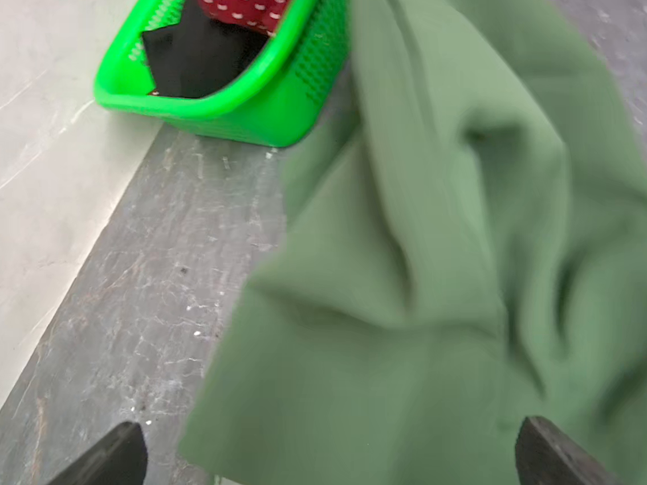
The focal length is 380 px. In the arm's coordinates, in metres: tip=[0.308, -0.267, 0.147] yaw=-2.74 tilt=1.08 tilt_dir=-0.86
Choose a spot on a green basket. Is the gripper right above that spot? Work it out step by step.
Green basket: pixel (265, 110)
Spot straight below the gripper: (461, 460)
Gap right in the picture ≈ -0.096 m
Gap up in the picture ≈ 0.223 m
Picture right, in the arm's axes = (cos(yaw), sin(yaw)) = (cos(-2.74), sin(-2.74)) = (-0.920, -0.391)
Picture up, in the arm's axes = (-sin(yaw), cos(yaw)) = (0.391, -0.920)
Move = gap right * picture right + gap up * picture up = -0.096 * (-0.920, -0.391) + 0.223 * (0.391, -0.920) = (0.176, -0.168) m
New position = tip + move = (0.308, -0.267) + (0.176, -0.168) = (0.484, -0.435) m
Length of the move = sqrt(0.176^2 + (-0.168)^2) = 0.243 m
Lined up (within 0.02 m)? 0.243 >= 0.02, so no
